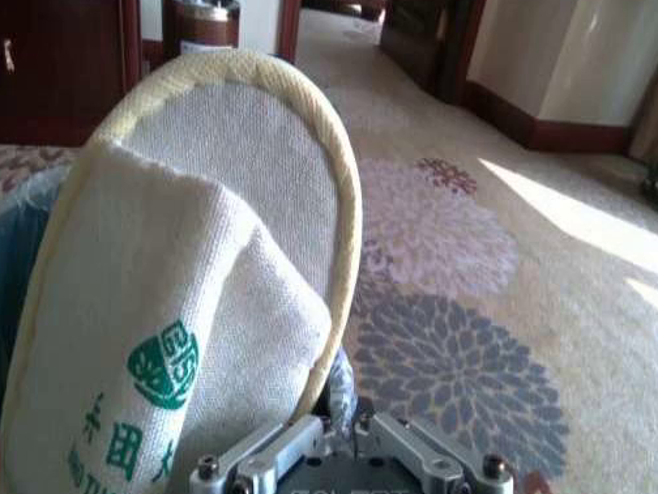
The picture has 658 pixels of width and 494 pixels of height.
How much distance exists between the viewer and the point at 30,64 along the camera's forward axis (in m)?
0.955

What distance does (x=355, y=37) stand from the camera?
2663 millimetres

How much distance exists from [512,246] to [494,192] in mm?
270

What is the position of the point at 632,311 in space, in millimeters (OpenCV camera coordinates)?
(702, 113, 998)

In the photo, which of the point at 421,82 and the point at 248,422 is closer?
the point at 248,422

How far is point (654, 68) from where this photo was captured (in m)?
1.863

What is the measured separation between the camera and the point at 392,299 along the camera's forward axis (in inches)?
33.41

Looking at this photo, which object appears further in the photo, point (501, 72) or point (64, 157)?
point (501, 72)

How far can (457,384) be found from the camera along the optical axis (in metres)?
0.717

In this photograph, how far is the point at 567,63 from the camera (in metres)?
1.682

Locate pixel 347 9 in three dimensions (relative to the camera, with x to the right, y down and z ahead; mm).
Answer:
(139, -1311, 3202)

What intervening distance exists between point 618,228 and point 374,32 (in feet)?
6.587

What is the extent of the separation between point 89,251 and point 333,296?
0.088 metres

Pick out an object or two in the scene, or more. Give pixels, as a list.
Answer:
- slipper (192,328)

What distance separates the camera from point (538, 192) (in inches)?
55.86

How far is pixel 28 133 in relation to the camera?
984mm

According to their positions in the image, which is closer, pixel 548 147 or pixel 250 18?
pixel 250 18

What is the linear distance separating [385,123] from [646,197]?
97.3 cm
